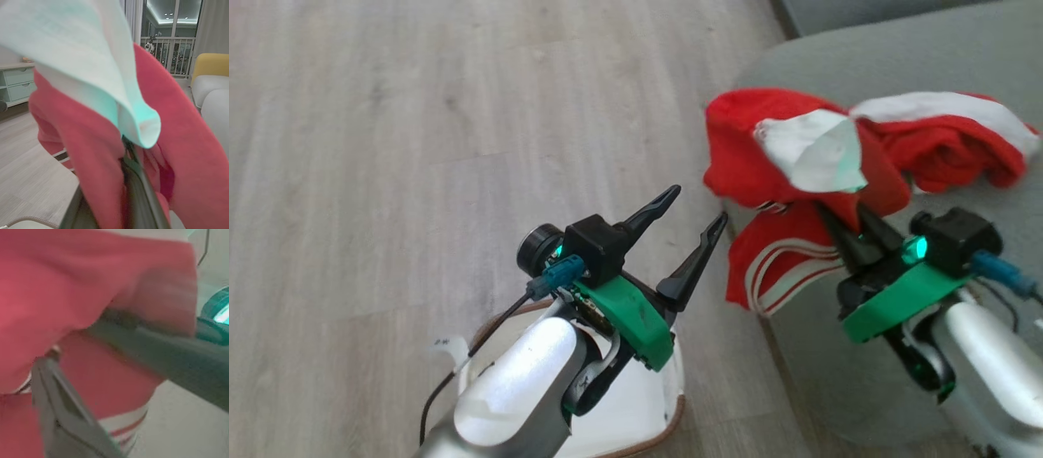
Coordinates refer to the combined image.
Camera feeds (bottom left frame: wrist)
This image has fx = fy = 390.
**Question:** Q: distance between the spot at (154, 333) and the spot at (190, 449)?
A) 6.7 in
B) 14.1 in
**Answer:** B)

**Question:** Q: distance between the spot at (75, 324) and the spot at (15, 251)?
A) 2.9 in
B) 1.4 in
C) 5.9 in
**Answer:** B)

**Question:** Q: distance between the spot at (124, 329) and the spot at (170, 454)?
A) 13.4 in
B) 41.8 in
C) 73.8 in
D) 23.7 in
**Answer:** A)

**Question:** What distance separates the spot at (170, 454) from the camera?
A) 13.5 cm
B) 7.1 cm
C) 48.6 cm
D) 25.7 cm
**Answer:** C)

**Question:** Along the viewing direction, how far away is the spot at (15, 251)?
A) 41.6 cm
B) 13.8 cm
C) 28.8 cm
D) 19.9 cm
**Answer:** B)

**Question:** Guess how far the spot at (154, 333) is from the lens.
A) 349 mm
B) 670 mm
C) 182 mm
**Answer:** C)

